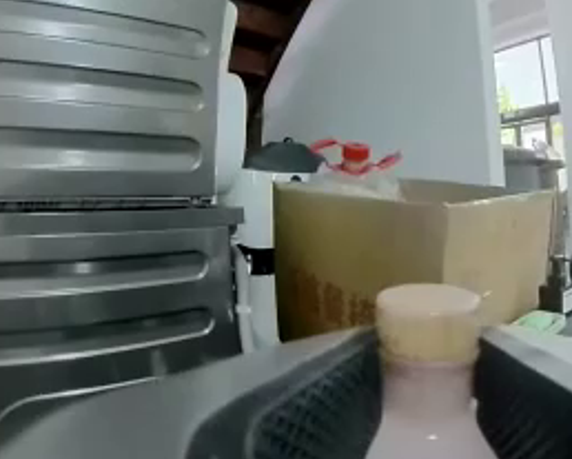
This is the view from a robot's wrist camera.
Question: Which sits in front relative to the camera, point (504, 291) or point (340, 52)?
Answer: Point (504, 291).

Question: How long would a straight line from point (504, 291) to point (320, 138) be?
Answer: 53.9 inches.

Question: Let me know how far beyond point (211, 1) point (302, 291) sits along the viewing direction.
Answer: 10.8 inches.

Question: What's the camera's distance to point (158, 160)?
Answer: 21.6 inches.

Question: Work out how far point (211, 1) is from point (158, 160).
Answer: 11.6 inches.

Question: So is point (488, 171) further from the camera than 90 inches, would you say? Answer yes or no.
Answer: No.

Question: Estimate how far from the lens point (320, 138) is.
Answer: 69.1 inches.

